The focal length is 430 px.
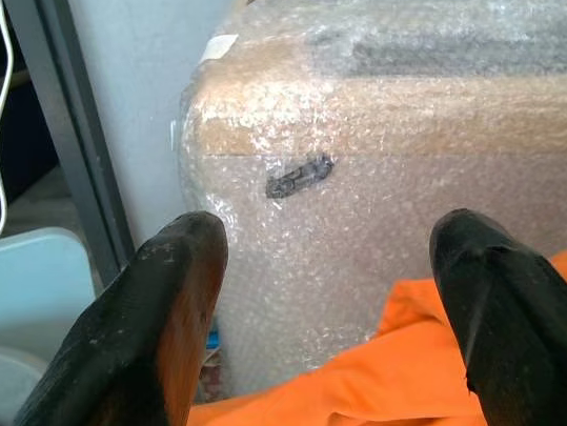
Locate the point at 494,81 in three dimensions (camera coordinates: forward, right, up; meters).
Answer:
(0.301, 0.154, 0.096)

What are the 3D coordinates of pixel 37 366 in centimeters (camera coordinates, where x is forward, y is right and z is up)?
(39.7, -22.4, -14.0)

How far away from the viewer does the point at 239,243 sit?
0.345 m

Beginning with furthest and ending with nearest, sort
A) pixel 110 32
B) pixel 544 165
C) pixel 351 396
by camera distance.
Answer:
pixel 110 32 → pixel 544 165 → pixel 351 396

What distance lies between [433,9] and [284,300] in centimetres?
26.7

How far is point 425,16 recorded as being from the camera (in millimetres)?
332

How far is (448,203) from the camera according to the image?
1.038 feet

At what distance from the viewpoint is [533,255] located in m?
0.072

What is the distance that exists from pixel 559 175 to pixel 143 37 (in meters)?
0.728

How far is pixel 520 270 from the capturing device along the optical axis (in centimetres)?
6.8

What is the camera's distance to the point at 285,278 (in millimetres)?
346

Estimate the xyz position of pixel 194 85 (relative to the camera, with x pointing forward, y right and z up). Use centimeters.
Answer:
(33.8, -7.0, 10.1)

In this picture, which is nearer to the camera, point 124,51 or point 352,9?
point 352,9

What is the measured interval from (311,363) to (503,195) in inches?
8.50

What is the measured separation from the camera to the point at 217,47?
1.157 ft

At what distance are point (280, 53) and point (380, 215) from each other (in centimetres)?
14.6

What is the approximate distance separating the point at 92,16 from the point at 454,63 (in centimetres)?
70.3

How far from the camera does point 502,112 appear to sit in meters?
0.295

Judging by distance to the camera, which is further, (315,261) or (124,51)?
(124,51)

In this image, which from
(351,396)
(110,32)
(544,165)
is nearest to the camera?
(351,396)

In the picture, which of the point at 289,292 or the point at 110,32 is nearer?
the point at 289,292

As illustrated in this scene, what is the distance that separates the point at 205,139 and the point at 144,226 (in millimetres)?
688

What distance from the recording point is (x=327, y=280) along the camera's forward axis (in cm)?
33.9
